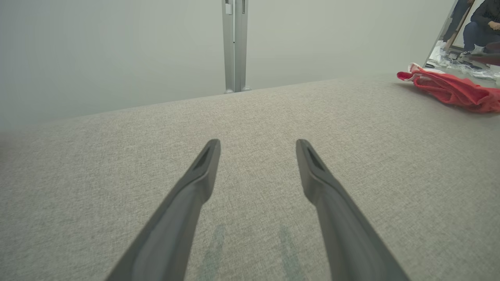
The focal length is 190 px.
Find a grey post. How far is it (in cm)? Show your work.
Location: (238, 47)
Opposite edges: (223, 46), (246, 46)
Size in pixels = 246 - 223 = 23 px
Real size ~ 7.3 cm
Distance from the camera = focal length * real size / size in pixels = 190 * 7.3 / 23 = 60.3 cm
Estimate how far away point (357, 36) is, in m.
0.745
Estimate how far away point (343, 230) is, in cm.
6.1
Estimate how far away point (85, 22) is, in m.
0.421
